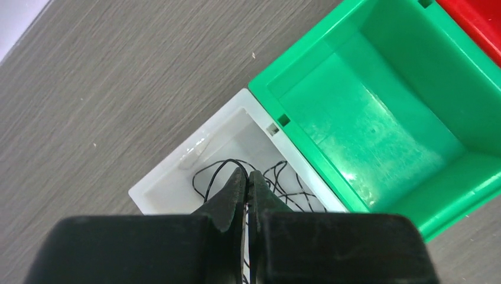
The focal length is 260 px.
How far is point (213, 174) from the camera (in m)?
0.261
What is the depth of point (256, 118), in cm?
17.5
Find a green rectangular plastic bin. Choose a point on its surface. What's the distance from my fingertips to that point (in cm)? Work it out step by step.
Where the fingertips would meet: at (246, 174), depth ≈ 14.9 cm
Green rectangular plastic bin: at (378, 94), depth ≈ 23.0 cm
Ahead = object depth - fingertip depth = 23.0 - 14.9 = 8.1 cm
Right of the fingertips ≈ 11.9 cm
Down from the fingertips ≈ -6.2 cm
Straight-line distance = sqrt(ahead^2 + right^2 + down^2) = sqrt(8.1^2 + 11.9^2 + (-6.2)^2) = 15.7 cm
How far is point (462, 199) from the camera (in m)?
0.183
